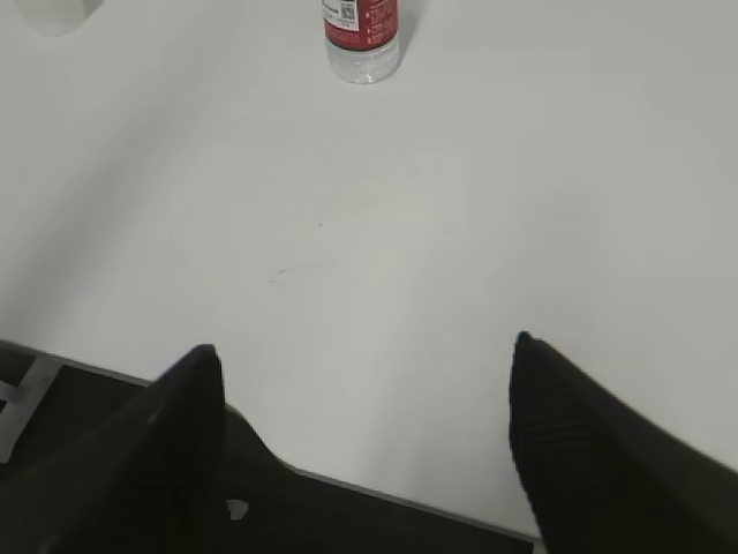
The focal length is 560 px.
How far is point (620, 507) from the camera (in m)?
0.08
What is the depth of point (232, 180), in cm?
44.2
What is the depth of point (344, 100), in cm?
48.8
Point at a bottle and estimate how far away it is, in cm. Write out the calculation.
Pixel: (362, 37)
Edges: (326, 42), (398, 42)
Size in pixels = 398 - 326 = 72 px
Real size ~ 6.0 cm
Distance from the camera = focal length * real size / size in pixels = 560 * 6.0 / 72 = 46.7 cm
